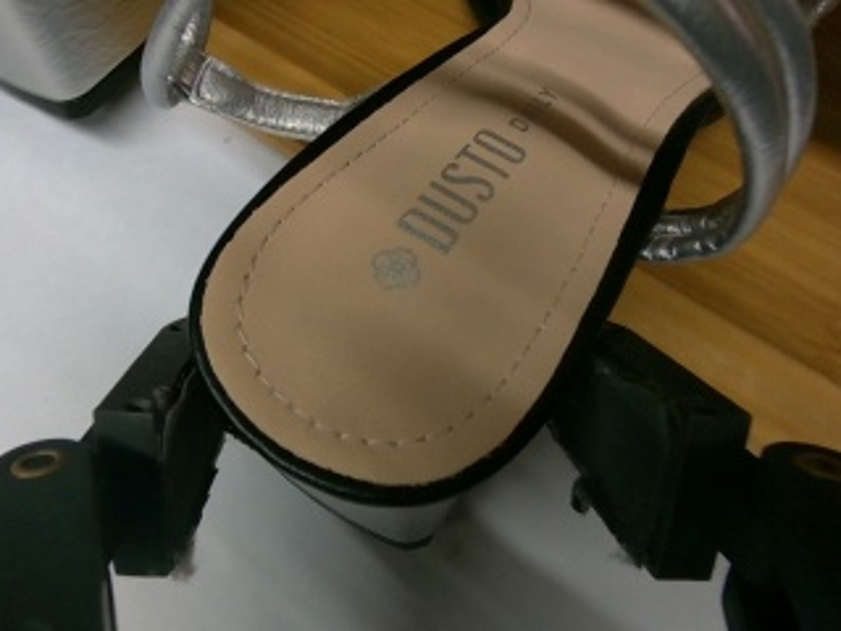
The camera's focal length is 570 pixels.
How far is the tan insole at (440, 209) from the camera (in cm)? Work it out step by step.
Actual span ≈ 4.6 cm
Endpoints: (357, 126), (569, 338)
Span in the image = sqrt((569 - 357)^2 + (338 - 126)^2) = 300 px
Depth = focal length * actual span / span in the image = 570 * 4.6 / 300 = 8.7 cm
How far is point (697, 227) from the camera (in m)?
0.096
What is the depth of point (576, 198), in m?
0.088
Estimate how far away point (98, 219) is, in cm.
15.4
